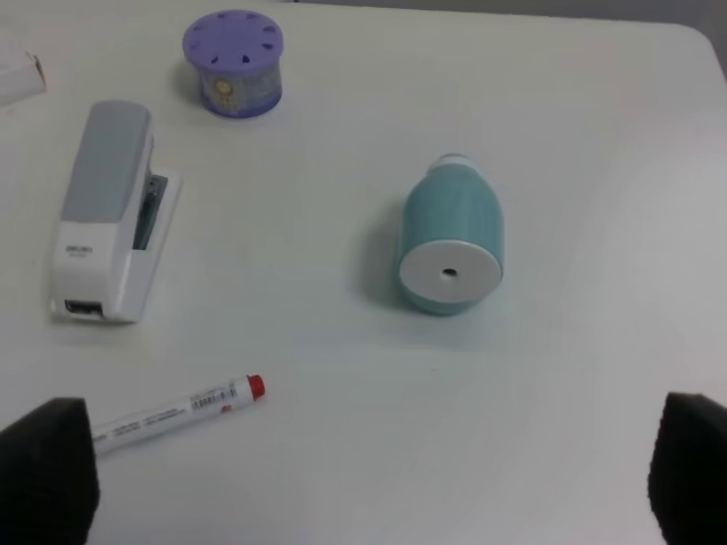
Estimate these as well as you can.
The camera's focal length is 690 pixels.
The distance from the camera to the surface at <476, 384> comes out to 0.416 metres.
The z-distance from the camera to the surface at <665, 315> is 0.451 metres.
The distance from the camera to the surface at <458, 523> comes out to 0.366 metres.
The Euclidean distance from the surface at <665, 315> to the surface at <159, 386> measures 0.320 metres.
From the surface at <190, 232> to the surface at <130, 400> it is 0.129 metres.
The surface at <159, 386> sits 0.409 metres from the camera.
